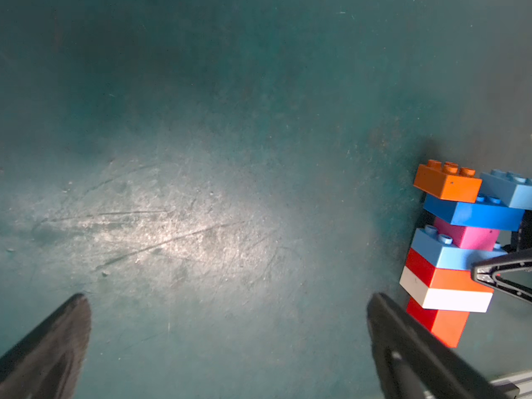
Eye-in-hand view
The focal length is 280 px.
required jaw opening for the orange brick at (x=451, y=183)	2.9 cm
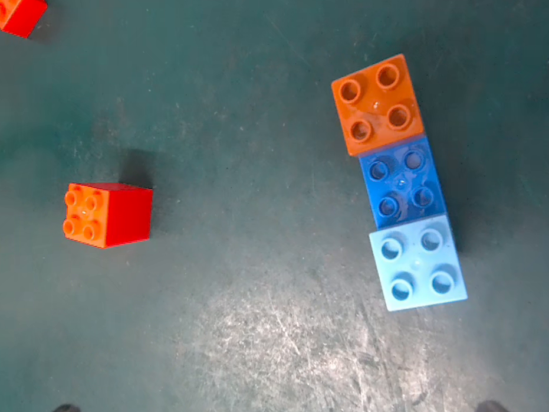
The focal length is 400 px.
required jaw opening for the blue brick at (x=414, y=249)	3.1 cm
